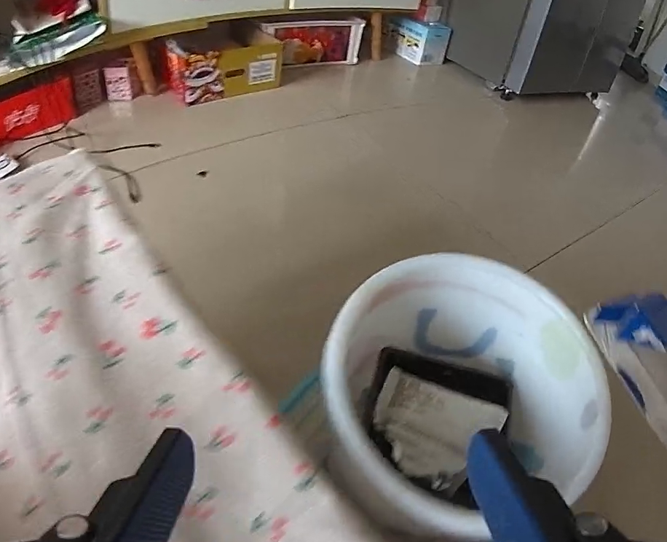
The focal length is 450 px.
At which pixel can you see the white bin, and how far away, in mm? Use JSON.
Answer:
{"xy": [348, 446], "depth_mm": 211}

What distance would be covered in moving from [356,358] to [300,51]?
1.165 m

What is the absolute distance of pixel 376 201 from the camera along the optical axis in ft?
2.768

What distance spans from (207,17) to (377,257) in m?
0.755

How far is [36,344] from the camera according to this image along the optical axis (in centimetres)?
20.4

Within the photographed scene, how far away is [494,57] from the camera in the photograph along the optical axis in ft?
4.313

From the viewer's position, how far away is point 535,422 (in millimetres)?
311

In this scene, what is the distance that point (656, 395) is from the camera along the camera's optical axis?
16.9cm

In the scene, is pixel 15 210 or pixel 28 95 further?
pixel 28 95

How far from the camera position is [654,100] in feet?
7.077

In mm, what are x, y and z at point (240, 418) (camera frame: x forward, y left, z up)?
(201, 44, -69)

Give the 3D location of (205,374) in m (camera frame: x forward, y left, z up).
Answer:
(0.214, 0.064, -0.051)

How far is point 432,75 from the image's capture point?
138.5 cm

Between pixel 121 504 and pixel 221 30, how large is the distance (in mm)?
1289

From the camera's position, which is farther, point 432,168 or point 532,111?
point 532,111

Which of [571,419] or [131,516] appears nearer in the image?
[131,516]

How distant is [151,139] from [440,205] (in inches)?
24.96

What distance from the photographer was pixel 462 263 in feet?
1.004
